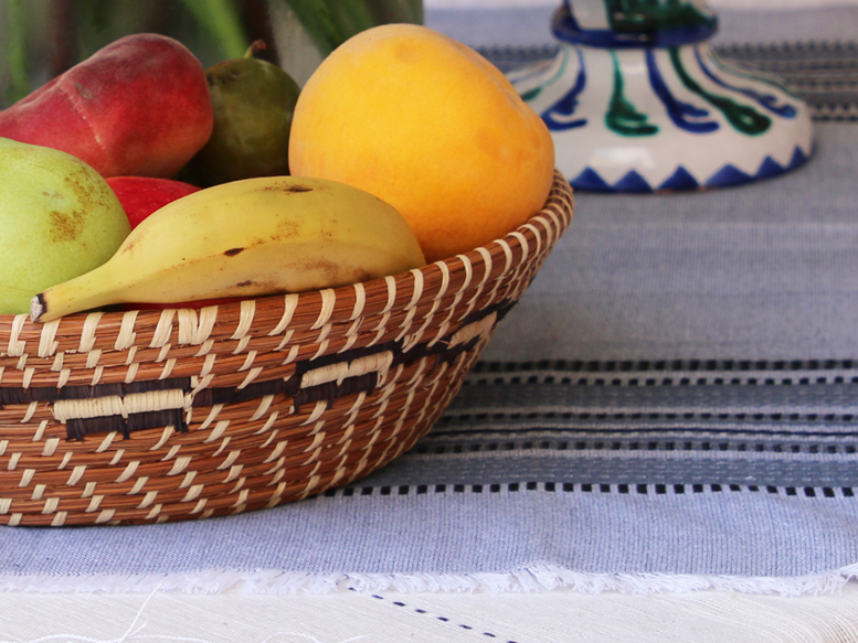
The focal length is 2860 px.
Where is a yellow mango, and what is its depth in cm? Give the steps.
Location: (425, 137)
Endpoints: (314, 76), (546, 197)
Apparent span = √((546 − 314)² + (197 − 76)²) = 262 px
Physical span ≈ 9.2 cm
Distance from the camera = focal length × physical span / apparent span = 2860 × 9.2 / 262 = 100.4 cm
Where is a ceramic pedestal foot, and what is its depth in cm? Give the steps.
Location: (658, 99)
Endpoints: (528, 67), (808, 156)
Apparent span = √((808 − 528)² + (156 − 67)²) = 294 px
Physical span ≈ 13.7 cm
Distance from the camera = focal length × physical span / apparent span = 2860 × 13.7 / 294 = 133.3 cm
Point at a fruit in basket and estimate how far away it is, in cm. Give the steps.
Location: (246, 246)
Endpoints: (36, 295), (402, 221)
Apparent span = √((402 − 36)² + (295 − 221)²) = 373 px
Physical span ≈ 12.1 cm
Distance from the camera = focal length × physical span / apparent span = 2860 × 12.1 / 373 = 92.8 cm
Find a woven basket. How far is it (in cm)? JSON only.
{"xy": [108, 383], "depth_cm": 92.7}
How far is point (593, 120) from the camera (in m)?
1.327
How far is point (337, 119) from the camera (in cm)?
100.7
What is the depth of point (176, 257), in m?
0.919
